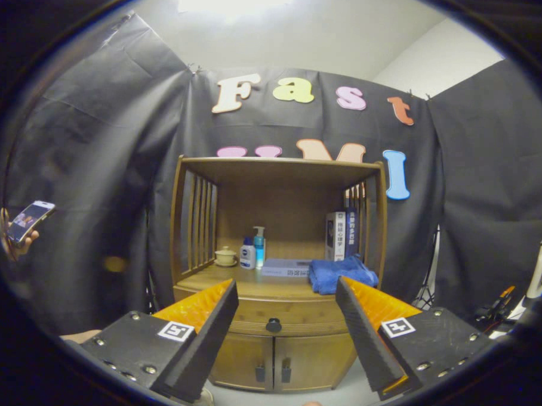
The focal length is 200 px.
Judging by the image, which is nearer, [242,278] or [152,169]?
[242,278]

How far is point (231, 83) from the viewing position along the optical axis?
98.6 centimetres

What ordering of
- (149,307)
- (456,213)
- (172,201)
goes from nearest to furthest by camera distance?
(172,201) < (149,307) < (456,213)

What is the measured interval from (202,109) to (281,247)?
94.2 cm

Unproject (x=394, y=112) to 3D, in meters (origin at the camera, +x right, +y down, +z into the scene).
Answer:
(0.795, -0.702, 0.962)

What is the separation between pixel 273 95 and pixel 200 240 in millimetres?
952

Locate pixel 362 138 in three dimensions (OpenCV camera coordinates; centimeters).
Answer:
(48.3, -40.4, 91.5)

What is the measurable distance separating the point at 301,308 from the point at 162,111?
1.134 meters

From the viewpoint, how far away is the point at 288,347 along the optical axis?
37.2cm

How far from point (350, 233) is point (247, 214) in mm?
420

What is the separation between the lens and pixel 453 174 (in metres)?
0.797

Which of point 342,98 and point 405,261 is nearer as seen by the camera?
point 405,261

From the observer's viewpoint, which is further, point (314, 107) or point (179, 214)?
point (314, 107)

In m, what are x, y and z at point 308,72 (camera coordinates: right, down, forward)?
(0.229, -1.030, 1.027)

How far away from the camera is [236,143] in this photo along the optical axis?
902 millimetres

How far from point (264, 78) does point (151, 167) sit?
35.14 inches

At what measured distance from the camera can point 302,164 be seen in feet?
1.619

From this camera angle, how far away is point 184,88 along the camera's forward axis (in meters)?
0.931

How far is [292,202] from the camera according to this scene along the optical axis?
0.808 metres

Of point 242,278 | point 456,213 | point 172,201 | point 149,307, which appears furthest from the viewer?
point 456,213

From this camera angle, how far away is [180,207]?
19.36 inches

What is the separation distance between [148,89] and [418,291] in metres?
2.086

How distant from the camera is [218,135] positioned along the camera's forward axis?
0.910 metres
